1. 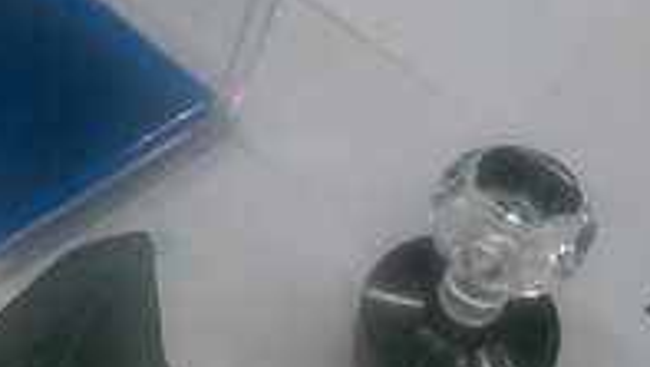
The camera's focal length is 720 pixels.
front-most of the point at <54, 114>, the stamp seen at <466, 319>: the stamp seen at <466, 319>
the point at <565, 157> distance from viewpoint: 253 mm
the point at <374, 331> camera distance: 181 mm
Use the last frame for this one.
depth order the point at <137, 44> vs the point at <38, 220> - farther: the point at <137, 44>
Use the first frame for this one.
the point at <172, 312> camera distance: 203 mm
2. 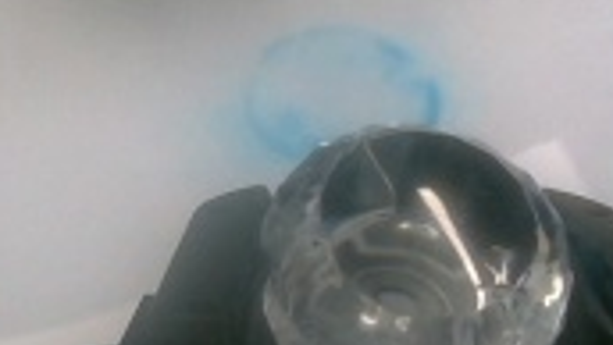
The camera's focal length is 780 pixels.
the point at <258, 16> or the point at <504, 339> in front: the point at <504, 339>
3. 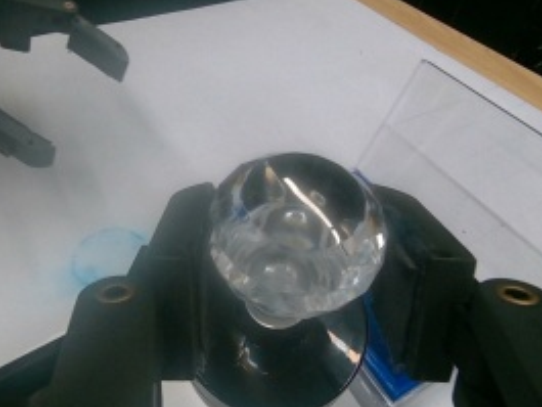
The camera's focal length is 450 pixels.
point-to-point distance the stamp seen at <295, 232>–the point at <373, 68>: 397 mm
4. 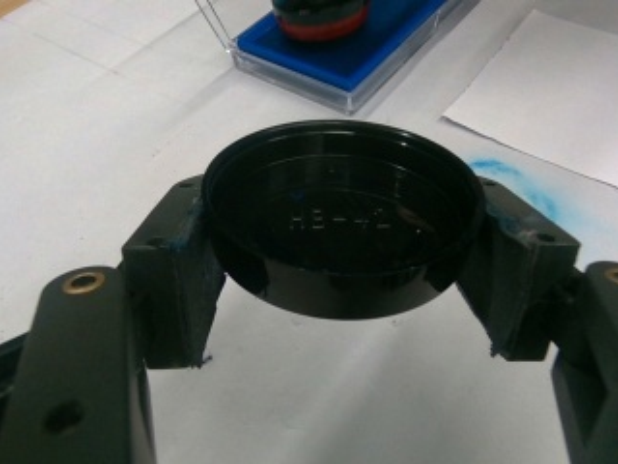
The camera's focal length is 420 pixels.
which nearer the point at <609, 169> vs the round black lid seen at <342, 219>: the round black lid seen at <342, 219>
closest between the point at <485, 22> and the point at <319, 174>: the point at <319, 174>
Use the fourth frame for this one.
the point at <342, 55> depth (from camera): 226 mm
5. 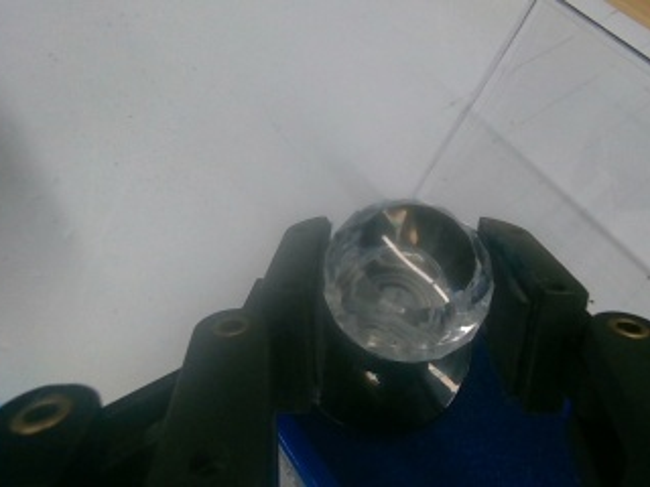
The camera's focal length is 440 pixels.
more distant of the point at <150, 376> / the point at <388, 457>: the point at <150, 376>
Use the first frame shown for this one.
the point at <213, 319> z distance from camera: 202 mm
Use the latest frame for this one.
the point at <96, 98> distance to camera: 216 mm
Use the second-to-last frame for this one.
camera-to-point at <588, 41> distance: 232 mm
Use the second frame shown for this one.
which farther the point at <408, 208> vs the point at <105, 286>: the point at <105, 286>
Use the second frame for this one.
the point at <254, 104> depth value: 195 mm
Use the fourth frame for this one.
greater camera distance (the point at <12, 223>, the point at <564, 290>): the point at <12, 223>
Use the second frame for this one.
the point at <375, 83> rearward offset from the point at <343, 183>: 111 mm
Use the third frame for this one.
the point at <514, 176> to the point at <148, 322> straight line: 234 mm
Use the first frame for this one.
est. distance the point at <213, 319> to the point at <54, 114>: 82 mm
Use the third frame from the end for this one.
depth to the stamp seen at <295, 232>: 83 mm
